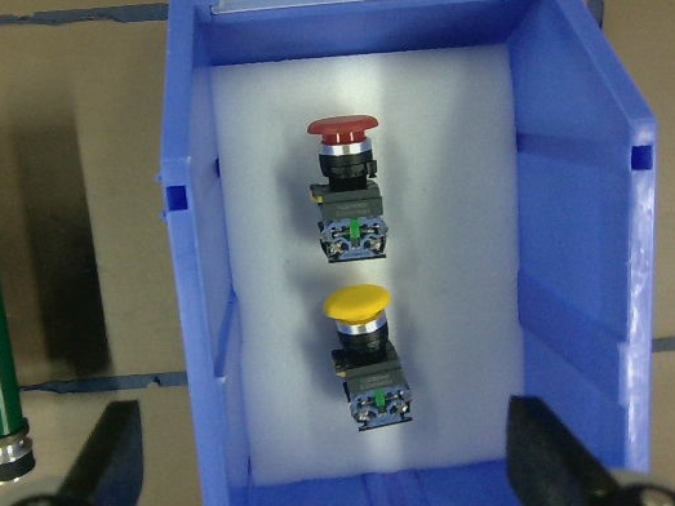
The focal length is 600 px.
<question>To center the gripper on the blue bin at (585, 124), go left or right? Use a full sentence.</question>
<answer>The side of the gripper that the blue bin at (585, 124) is on is the right.</answer>
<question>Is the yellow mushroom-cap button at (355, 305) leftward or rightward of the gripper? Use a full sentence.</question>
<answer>Relative to the end effector, the yellow mushroom-cap button at (355, 305) falls on the right.</answer>
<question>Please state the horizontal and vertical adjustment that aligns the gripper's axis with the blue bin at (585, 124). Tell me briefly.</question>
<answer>It's 13.1 cm right and 7.7 cm up.</answer>
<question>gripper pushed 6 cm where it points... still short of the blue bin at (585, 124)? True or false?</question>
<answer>True.</answer>
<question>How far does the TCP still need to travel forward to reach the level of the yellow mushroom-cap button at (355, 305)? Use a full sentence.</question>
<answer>Counting only the direction the gripper points, the yellow mushroom-cap button at (355, 305) is ahead of the jaw tips by 17.9 cm.</answer>
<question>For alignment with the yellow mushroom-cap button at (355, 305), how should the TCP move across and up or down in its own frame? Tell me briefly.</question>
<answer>Go 3.3 cm right and 2.4 cm down.</answer>
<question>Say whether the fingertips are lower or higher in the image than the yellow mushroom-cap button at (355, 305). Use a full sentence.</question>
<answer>The fingertips are lower in the image.</answer>
